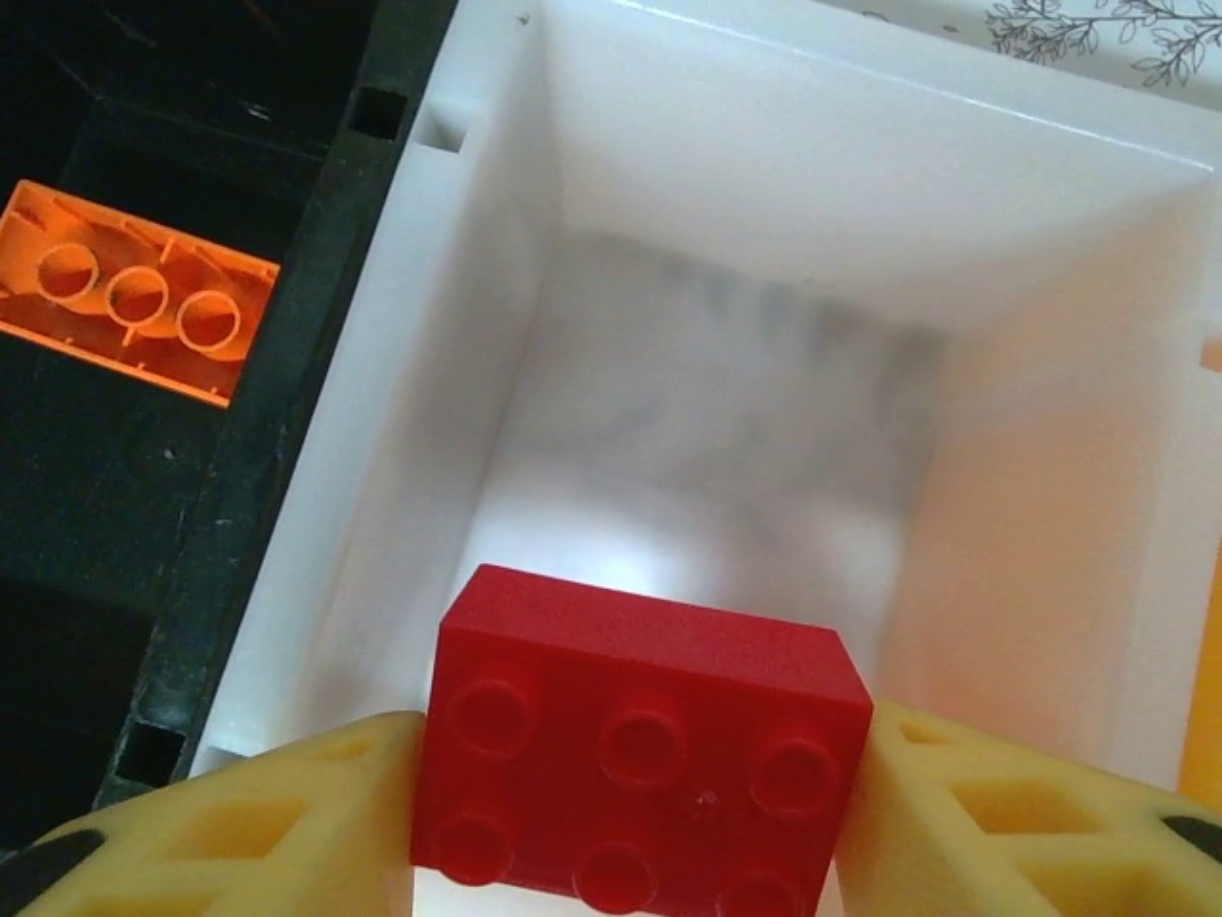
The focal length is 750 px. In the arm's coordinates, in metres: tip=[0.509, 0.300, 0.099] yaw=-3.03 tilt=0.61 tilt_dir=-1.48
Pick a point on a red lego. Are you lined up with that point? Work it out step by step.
Red lego: pixel (638, 755)
Going straight down, the gripper lands at: (626, 742)
Error right in the image: about 0.000 m
Error up in the image: about 0.001 m
Image right, in the arm's axes = (cos(yaw), sin(yaw)) = (cos(-3.03), sin(-3.03)) = (-0.994, -0.111)
Image up, in the arm's axes = (-sin(yaw), cos(yaw)) = (0.111, -0.994)
Move = error right * image right + error up * image up = 0.000 * (-0.994, -0.111) + 0.001 * (0.111, -0.994) = (0.000, -0.001) m
Target = tip + move = (0.509, 0.300) + (0.000, -0.001) = (0.509, 0.299) m
Distance to move = sqrt(0.000^2 + (-0.001)^2) = 0.001 m
Lined up (within 0.02 m)? 0.001 < 0.02, so yes
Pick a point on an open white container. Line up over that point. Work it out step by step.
Open white container: pixel (762, 170)
Going straight down, the gripper lands at: (626, 742)
Error right in the image: about 0.028 m
Error up in the image: about 0.096 m
Image right, in the arm's axes = (cos(yaw), sin(yaw)) = (cos(-3.03), sin(-3.03)) = (-0.994, -0.111)
Image up, in the arm's axes = (-sin(yaw), cos(yaw)) = (0.111, -0.994)
Move = error right * image right + error up * image up = 0.028 * (-0.994, -0.111) + 0.096 * (0.111, -0.994) = (-0.017, -0.099) m
Target = tip + move = (0.509, 0.300) + (-0.017, -0.099) = (0.492, 0.201) m
Distance to move = sqrt((-0.017)^2 + (-0.099)^2) = 0.100 m
Lined up to begin with (within 0.02 m)? 0.100 >= 0.02, so no
